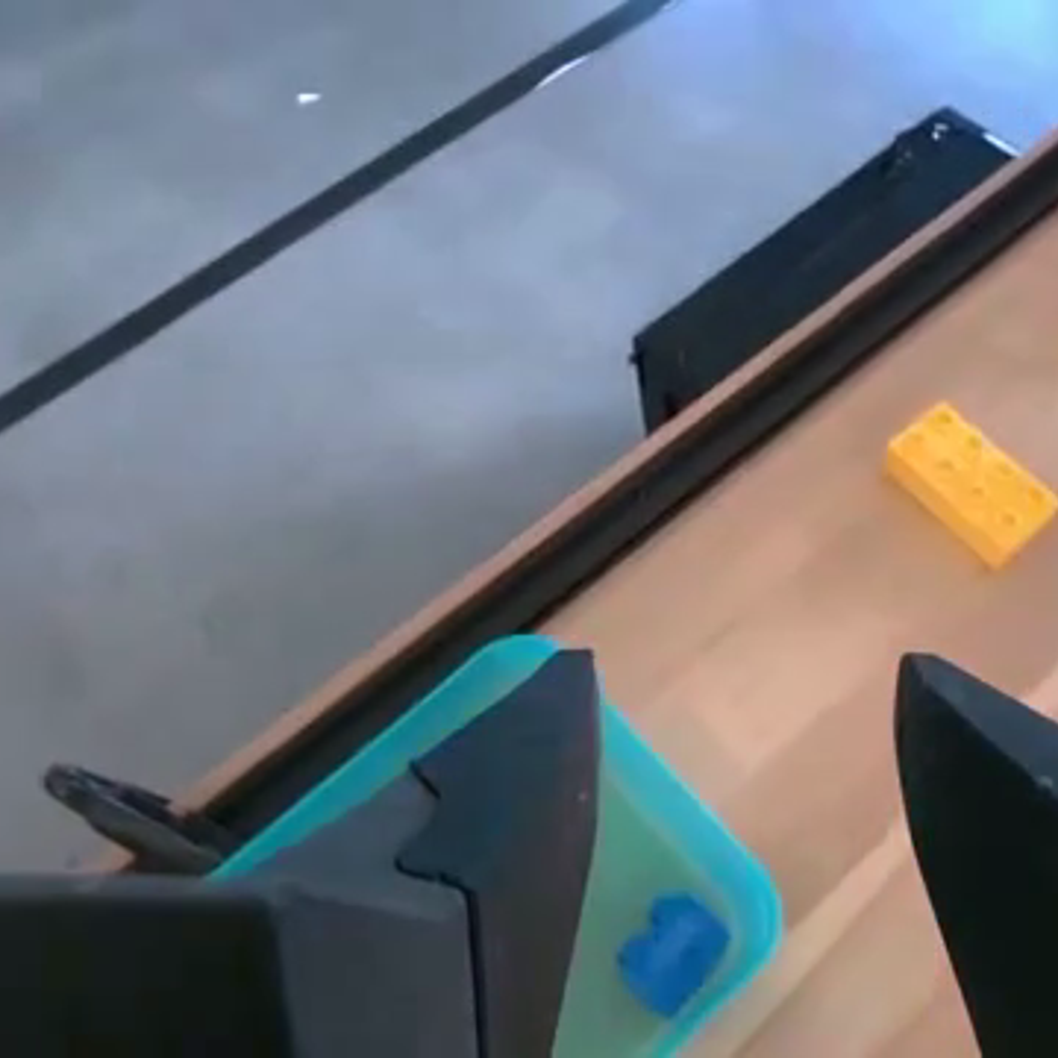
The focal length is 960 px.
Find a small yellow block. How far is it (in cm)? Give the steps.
Location: (983, 495)
Edge pixels: (908, 427), (1030, 538)
Span in the image = √((1030 - 908)² + (538 - 427)²) = 165 px
Actual span ≈ 6.5 cm
Depth = focal length · actual span / span in the image = 960 · 6.5 / 165 = 37.8 cm
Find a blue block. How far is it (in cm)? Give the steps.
Location: (674, 950)
Edge pixels: (638, 1001), (705, 907)
Span in the image = √((705 - 638)² + (1001 - 907)²) = 115 px
Actual span ≈ 3.2 cm
Depth = focal length · actual span / span in the image = 960 · 3.2 / 115 = 26.7 cm
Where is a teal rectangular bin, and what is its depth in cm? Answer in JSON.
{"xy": [668, 850], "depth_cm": 32.2}
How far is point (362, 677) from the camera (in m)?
0.361
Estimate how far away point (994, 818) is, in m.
0.079
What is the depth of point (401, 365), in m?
1.465
